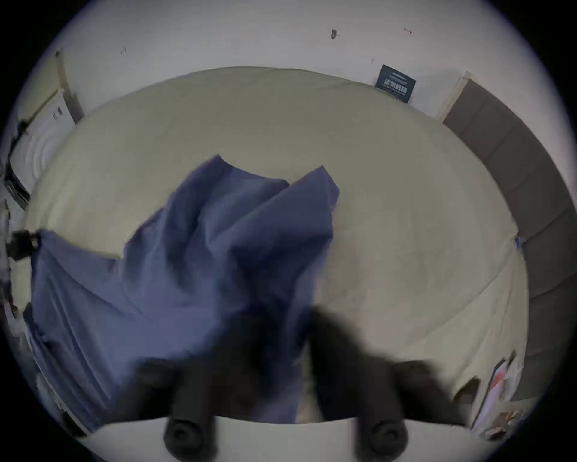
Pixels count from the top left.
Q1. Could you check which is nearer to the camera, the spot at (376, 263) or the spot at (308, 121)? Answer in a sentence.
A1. The spot at (376, 263) is closest.

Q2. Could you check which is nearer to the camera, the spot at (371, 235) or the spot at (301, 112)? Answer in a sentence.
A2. The spot at (371, 235) is closest.

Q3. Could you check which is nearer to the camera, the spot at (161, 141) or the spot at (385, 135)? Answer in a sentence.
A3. The spot at (161, 141) is closest.

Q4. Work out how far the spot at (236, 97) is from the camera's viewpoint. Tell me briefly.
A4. Maybe 244 mm.

